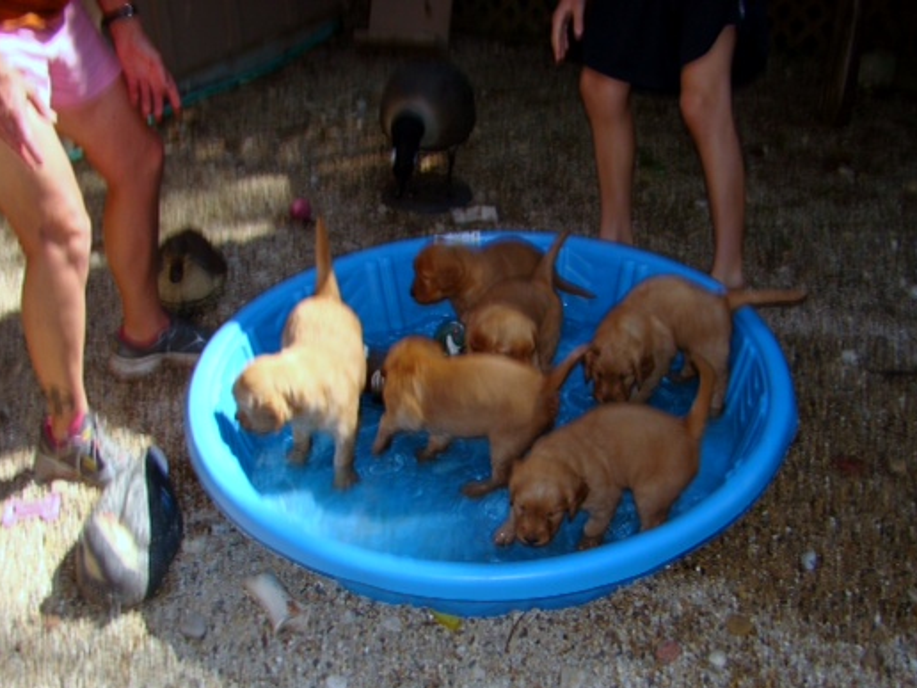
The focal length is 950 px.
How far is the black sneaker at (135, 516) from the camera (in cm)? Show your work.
Opposite edges: (164, 455), (92, 600)
Actual size across the view ≈ 39.9 cm
Size in pixels = √((164 − 92)² + (600 − 455)²) = 162 px
Distance = focal length × actual size / size in pixels = 950 × 39.9 / 162 = 234.0 cm
